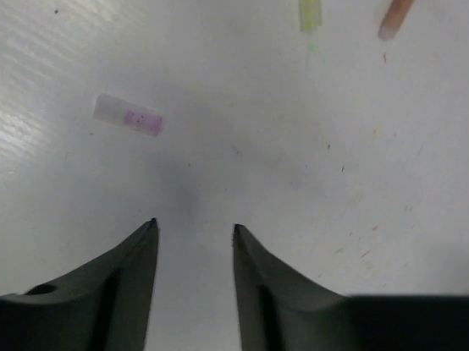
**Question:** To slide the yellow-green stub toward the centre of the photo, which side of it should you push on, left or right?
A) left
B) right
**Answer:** B)

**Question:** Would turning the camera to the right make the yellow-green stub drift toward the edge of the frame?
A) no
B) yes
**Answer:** A)

